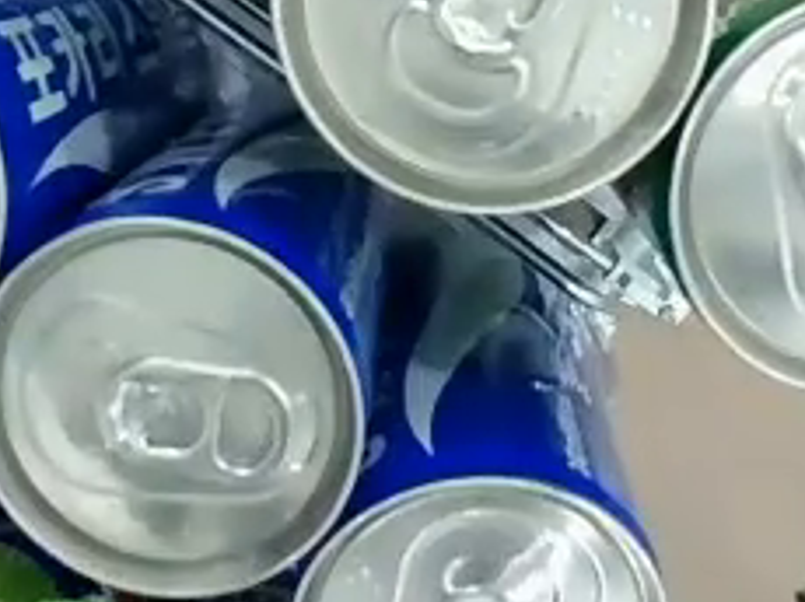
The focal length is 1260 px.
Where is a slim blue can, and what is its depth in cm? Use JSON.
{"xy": [162, 386], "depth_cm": 15.5}
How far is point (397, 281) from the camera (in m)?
0.209
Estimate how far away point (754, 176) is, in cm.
15.0
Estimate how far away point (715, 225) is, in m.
0.151
